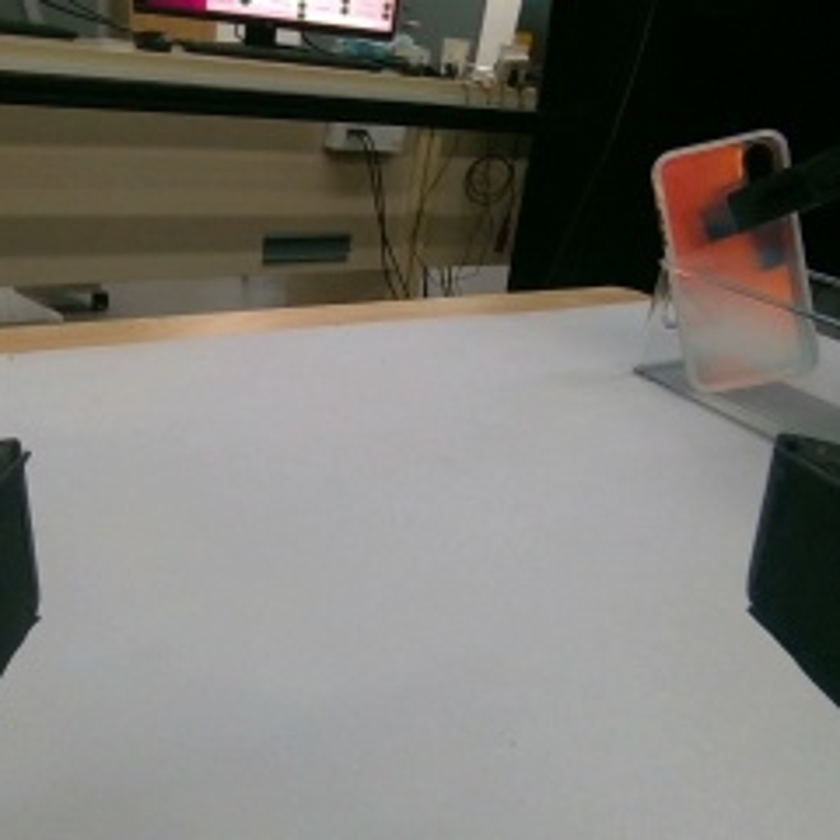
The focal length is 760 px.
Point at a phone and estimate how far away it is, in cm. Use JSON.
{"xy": [740, 288], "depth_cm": 42.7}
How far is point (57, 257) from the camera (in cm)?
142.4
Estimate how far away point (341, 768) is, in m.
0.199
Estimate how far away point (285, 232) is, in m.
1.607
